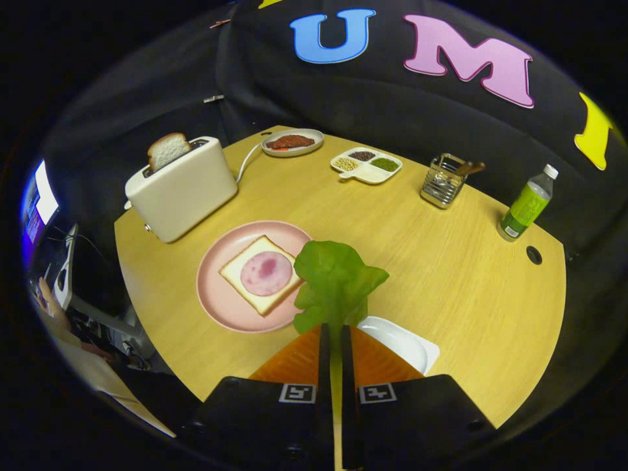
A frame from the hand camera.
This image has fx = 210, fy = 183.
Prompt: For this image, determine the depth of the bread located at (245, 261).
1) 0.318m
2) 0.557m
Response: 1) 0.318m

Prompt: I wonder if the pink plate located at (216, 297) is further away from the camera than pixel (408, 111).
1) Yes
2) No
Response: 2) No

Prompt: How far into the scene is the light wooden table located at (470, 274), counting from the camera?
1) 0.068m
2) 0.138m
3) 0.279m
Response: 3) 0.279m

